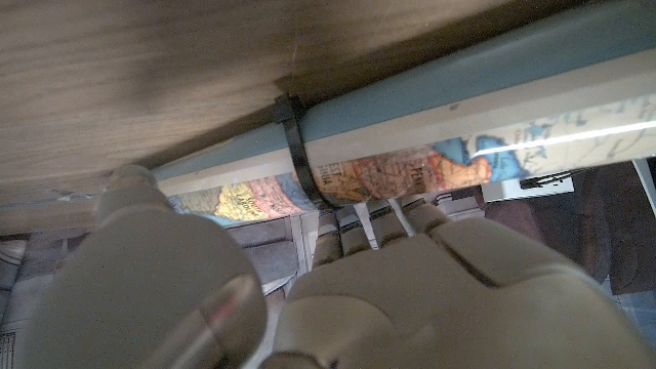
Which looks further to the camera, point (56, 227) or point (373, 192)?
point (56, 227)

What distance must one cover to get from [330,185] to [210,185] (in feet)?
0.279

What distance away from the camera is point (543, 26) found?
0.282 ft

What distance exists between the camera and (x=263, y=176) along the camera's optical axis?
0.453 feet

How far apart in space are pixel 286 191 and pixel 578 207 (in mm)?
774

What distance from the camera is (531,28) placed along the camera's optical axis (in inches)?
3.48

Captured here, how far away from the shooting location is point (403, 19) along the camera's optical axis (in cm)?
9.4

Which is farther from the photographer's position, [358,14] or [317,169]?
[317,169]

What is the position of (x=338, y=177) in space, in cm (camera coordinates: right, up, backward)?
(0.8, 0.7, -12.1)

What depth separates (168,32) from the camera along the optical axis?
8.8 centimetres

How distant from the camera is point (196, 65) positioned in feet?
0.346

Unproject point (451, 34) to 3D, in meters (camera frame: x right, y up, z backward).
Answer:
(0.058, 0.065, -0.103)

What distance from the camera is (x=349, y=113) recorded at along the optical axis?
11.3 cm

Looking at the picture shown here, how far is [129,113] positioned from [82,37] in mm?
55

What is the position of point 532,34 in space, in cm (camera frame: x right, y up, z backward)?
(7.8, 5.4, -8.6)

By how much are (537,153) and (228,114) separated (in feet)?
0.529

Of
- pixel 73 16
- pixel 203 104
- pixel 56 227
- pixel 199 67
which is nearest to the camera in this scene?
pixel 73 16

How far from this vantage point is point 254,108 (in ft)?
0.475

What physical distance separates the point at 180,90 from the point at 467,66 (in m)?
0.137

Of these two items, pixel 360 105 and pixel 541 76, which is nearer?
pixel 541 76

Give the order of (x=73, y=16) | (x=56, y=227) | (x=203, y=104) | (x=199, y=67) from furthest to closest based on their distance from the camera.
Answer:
(x=56, y=227) → (x=203, y=104) → (x=199, y=67) → (x=73, y=16)

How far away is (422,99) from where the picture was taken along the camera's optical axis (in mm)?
98
